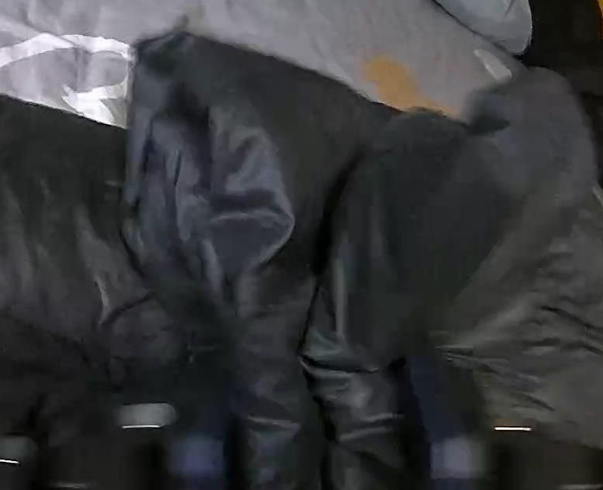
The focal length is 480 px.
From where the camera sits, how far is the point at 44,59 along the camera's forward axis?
9.49 inches

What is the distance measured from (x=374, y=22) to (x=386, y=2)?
9.4 cm

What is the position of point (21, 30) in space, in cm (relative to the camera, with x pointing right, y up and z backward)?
(-17.7, 12.9, -24.0)

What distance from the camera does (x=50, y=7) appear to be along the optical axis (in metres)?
0.264

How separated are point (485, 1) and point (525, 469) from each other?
2.511ft

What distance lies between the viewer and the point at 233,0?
0.381 meters

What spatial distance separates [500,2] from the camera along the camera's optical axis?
0.660 meters

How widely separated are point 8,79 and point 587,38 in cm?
96.5

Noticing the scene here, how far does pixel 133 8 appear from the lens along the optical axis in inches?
12.18

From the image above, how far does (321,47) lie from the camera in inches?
16.15

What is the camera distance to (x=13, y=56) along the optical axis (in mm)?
228

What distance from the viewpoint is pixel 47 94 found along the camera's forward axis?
0.756 feet

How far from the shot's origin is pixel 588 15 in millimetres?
769

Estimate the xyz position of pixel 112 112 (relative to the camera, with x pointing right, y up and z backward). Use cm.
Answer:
(-10.9, 7.4, -25.2)

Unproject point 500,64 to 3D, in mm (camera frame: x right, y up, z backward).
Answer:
(333, 298, -714)
